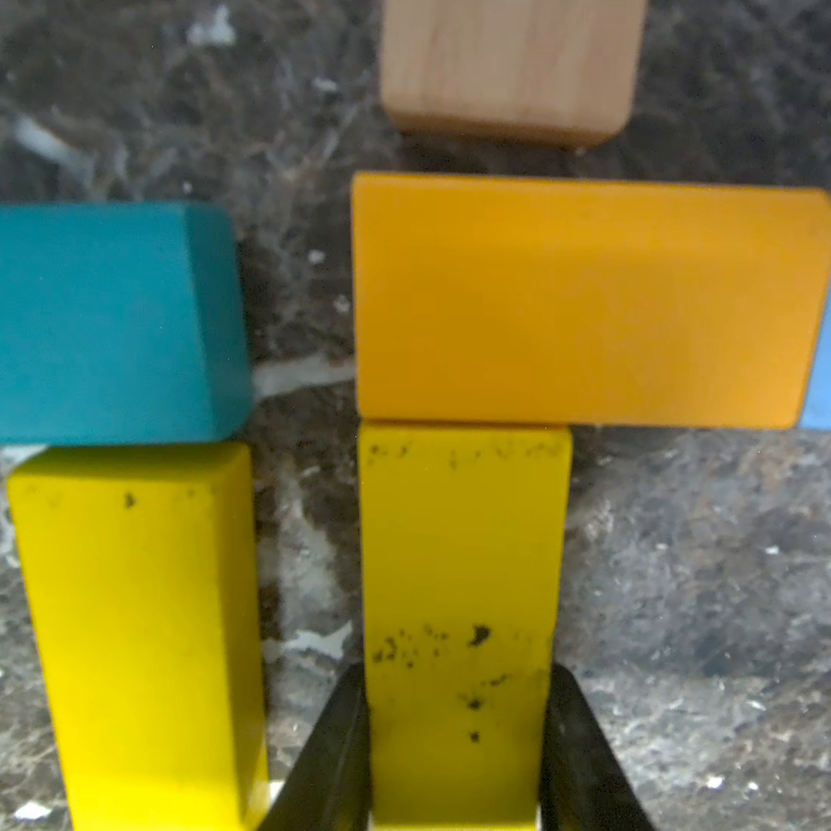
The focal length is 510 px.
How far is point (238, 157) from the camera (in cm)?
7.3
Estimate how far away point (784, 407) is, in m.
0.068
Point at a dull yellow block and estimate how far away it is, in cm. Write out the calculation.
Location: (461, 491)
Endpoints: (365, 625), (553, 631)
Size in pixels = sqrt((553 - 365)^2 + (631 - 625)^2) = 188 px
Actual size ≈ 2.8 cm
Depth = focal length * actual size / size in pixels = 510 * 2.8 / 188 = 7.6 cm
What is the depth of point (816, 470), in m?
0.087
